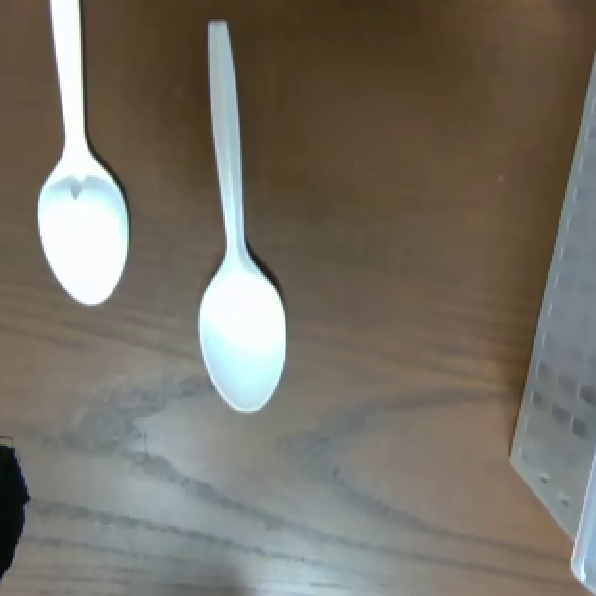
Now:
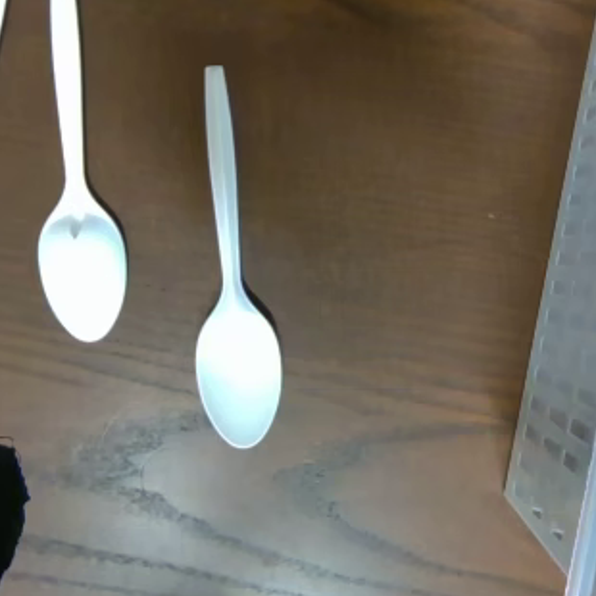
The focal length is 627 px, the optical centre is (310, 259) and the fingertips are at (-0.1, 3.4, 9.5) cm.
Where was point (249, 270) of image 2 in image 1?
[253, 234]
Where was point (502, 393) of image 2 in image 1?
[509, 359]
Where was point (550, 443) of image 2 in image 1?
[558, 409]
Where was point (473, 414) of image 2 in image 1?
[480, 381]
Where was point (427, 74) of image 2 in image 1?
[437, 31]
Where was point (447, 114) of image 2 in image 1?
[457, 74]
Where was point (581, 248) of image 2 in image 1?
[593, 211]
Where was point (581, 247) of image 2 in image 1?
[594, 209]
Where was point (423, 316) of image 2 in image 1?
[430, 281]
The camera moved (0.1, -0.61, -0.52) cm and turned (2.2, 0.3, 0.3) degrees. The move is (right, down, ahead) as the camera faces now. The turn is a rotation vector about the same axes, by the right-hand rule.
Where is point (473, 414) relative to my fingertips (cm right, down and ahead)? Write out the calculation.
In image 1: (480, 381)
Lens distortion: small
With the camera's turn undone = (480, 381) rotated by (-2.2, -0.3, -0.3) degrees = (479, 405)
Parallax in y = 405 - 414 = -9 px, too small to triangulate
Depth ~ 29.8 cm
Right of the camera = (x - centre x) * depth / focal length = (473 - 310) * 29.8 / 627 = 7.7 cm
Down from the camera = (y - centre y) * depth / focal length = (414 - 259) * 29.8 / 627 = 7.4 cm
Offset = (right, down, depth) - fingertips = (7.7, 7.4, 29.8) - (-0.1, 3.4, 9.5) = (7.8, 4.0, 20.3) cm
Between the fingers? no
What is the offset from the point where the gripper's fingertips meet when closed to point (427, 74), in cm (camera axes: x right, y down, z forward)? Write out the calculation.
In image 1: (437, 31)
Lens distortion: small
With the camera's turn undone = (437, 31) rotated by (-2.2, -0.3, -0.3) degrees = (431, 57)
Parallax in y = 57 - 74 = -17 px
Pixels from centre = 57 - 259 = -202 px
Depth = (focal length * move down - pixels from centre * move ahead) / parallax = (627 * (-0.61) - (-202) * (-0.52)) / (-17) = (-382.47 - 105.04) / (-17) = -487.51 / (-17) = 28.7 cm
Right of the camera = (x - centre x) * depth / focal length = (427 - 310) * 28.7 / 627 = 5.4 cm
Down from the camera = (y - centre y) * depth / focal length = (74 - 259) * 28.7 / 627 = -8.5 cm
Offset = (right, down, depth) - fingertips = (5.4, -8.5, 28.7) - (-0.1, 3.4, 9.5) = (5.5, -11.9, 19.2) cm
Between the fingers? no
